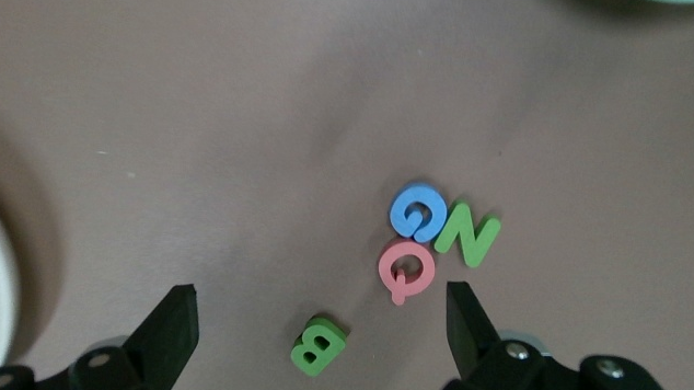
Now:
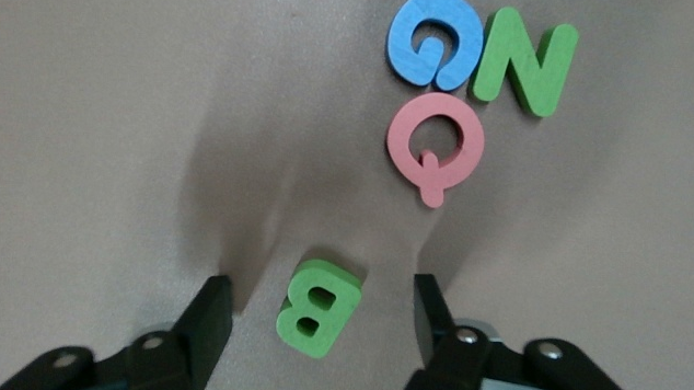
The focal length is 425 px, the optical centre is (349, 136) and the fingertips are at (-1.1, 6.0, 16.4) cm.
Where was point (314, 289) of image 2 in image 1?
[318, 337]
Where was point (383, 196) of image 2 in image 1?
[370, 292]
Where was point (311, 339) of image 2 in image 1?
[310, 364]
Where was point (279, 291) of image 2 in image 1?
[296, 332]
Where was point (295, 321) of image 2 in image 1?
[302, 353]
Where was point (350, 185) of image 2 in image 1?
[351, 282]
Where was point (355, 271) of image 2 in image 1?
[344, 329]
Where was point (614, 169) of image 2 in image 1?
[510, 302]
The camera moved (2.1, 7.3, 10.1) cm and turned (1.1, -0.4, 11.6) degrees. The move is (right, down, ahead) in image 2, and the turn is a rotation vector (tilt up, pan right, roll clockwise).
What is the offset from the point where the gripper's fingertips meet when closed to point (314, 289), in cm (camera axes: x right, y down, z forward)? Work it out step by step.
Same point in image 1: (318, 337)
Lens distortion: small
With the camera's turn undone = (318, 337) rotated by (-1.1, 0.4, -11.6) degrees = (363, 349)
Shift in y = 349 − 289 = 60 px
Pixels from centre = 349 − 136 = 213 px
Depth = (focal length × move down − pixels from centre × move ahead) ÷ shift = (425 × 7.3 − 213 × 10.1) ÷ 60 = (3102.5 − 2151.3) ÷ 60 = 951.2 ÷ 60 = 15.9 cm
Right of the camera = (x − centre x) × depth ÷ focal length = (314 − 349) × 15.9 ÷ 425 = -1.3 cm
Down from the camera = (y − centre y) × depth ÷ focal length = (289 − 136) × 15.9 ÷ 425 = 5.7 cm
From the fingertips = (right, down, depth) − fingertips = (-1.3, 5.7, 15.9) − (-1.1, 6.0, 16.4) = (-0.2, -0.3, -0.5) cm
If I closed now, would that point be between the fingertips? yes
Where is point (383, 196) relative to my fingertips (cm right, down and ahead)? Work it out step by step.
Same point in image 1: (370, 292)
Lens distortion: small
With the camera's turn undone = (370, 292) rotated by (-1.1, 0.4, -11.6) degrees = (405, 294)
Shift in y = 294 − 196 = 98 px
Pixels from centre = 294 − 136 = 158 px
Depth = (focal length × move down − pixels from centre × move ahead) ÷ shift = (425 × 7.3 − 158 × 10.1) ÷ 98 = (3102.5 − 1595.8) ÷ 98 = 1506.7 ÷ 98 = 15.4 cm
Right of the camera = (x − centre x) × depth ÷ focal length = (383 − 349) × 15.4 ÷ 425 = 1.2 cm
Down from the camera = (y − centre y) × depth ÷ focal length = (196 − 136) × 15.4 ÷ 425 = 2.2 cm
From the fingertips = (right, down, depth) − fingertips = (1.2, 2.2, 15.4) − (-1.1, 6.0, 16.4) = (2.3, -3.8, -1.0) cm
If I closed now, would that point be between the fingertips? no
